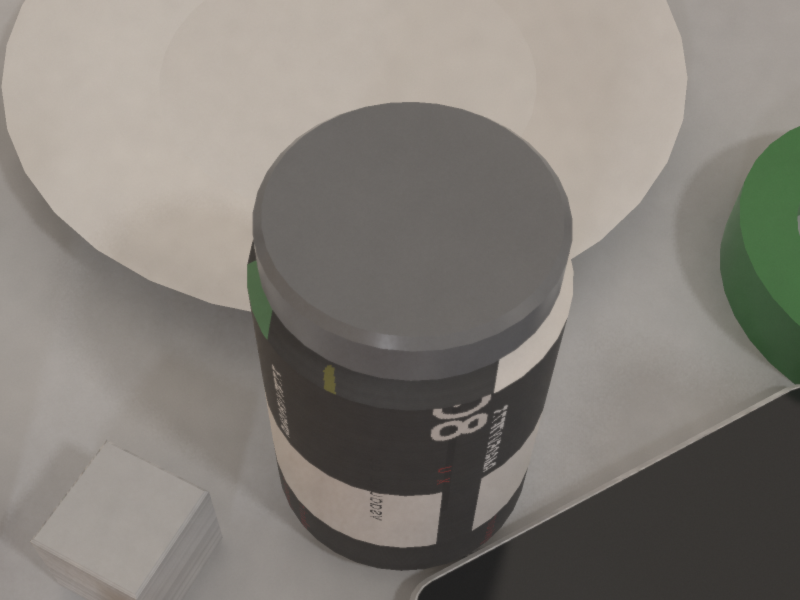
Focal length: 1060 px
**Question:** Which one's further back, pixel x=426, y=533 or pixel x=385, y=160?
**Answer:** pixel x=426, y=533

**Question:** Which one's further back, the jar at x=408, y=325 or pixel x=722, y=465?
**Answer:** pixel x=722, y=465

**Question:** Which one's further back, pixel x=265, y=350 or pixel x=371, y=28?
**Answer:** pixel x=371, y=28

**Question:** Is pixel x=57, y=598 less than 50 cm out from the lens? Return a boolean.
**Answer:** true

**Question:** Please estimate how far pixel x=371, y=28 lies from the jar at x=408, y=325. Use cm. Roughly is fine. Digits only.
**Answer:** 24

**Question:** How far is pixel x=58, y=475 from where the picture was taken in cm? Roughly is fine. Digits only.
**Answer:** 31

